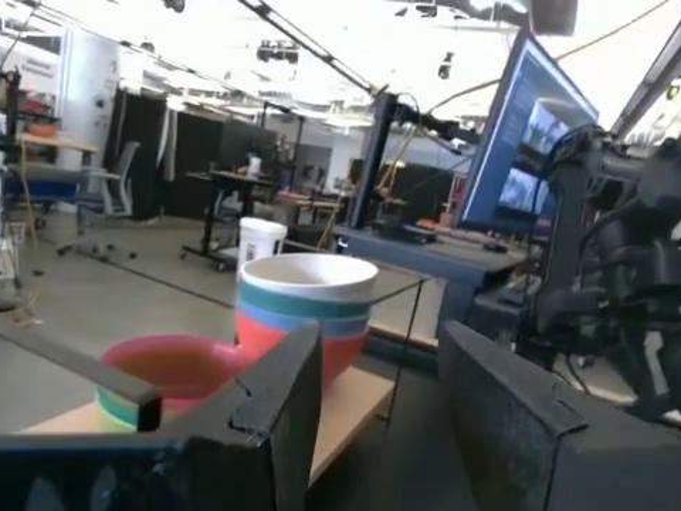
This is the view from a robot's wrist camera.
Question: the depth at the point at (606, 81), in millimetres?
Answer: About 3397 mm.

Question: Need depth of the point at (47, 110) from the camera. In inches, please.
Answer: About 173.2 in.

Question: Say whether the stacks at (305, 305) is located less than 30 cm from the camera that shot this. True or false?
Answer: False.

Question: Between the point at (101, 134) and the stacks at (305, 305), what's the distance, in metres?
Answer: About 5.023 m.

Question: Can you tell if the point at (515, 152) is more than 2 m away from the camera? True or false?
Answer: False.

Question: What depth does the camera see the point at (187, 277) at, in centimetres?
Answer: About 378.3 cm.

